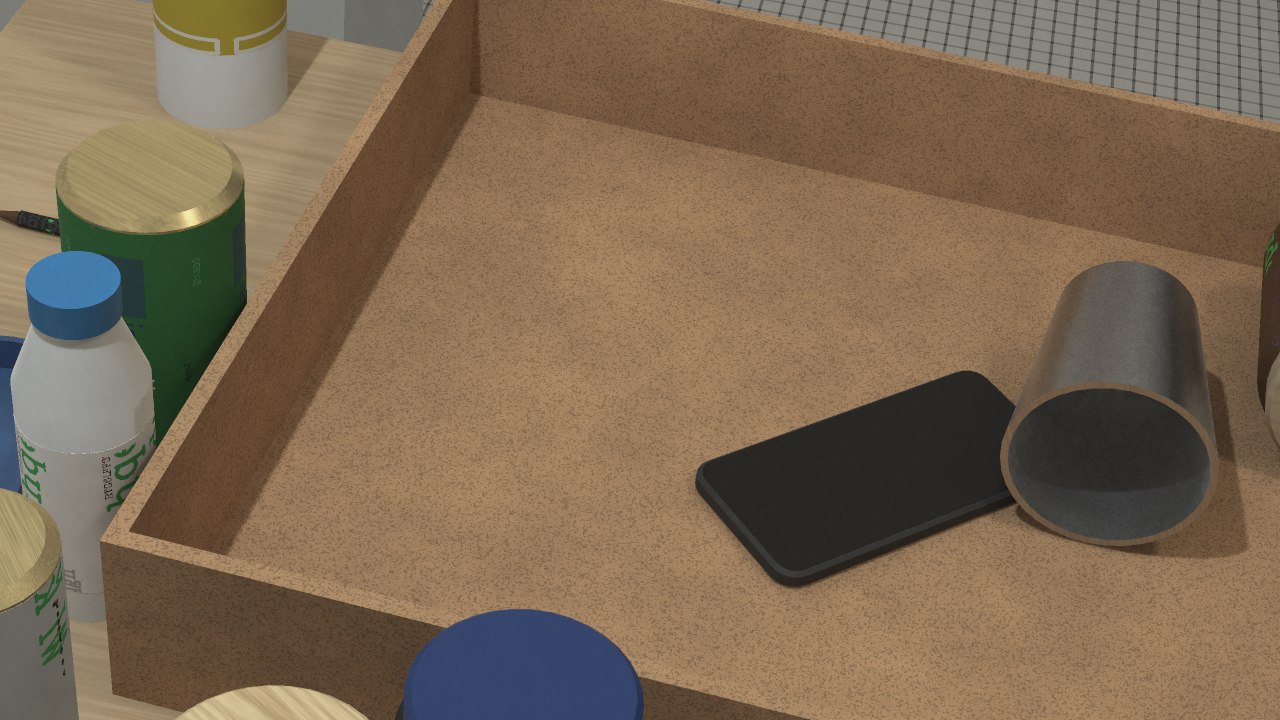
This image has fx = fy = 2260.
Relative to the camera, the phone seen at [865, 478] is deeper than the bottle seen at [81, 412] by 14.2 cm.
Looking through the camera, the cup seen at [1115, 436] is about 90.7 cm away.
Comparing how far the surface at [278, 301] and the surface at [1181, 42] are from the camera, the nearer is the surface at [278, 301].
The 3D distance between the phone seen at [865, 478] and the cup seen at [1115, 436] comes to 10.8 cm.
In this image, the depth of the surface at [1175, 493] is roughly 86.9 cm.
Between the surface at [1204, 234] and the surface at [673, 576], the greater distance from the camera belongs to the surface at [1204, 234].
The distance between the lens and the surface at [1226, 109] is 250.9 cm.
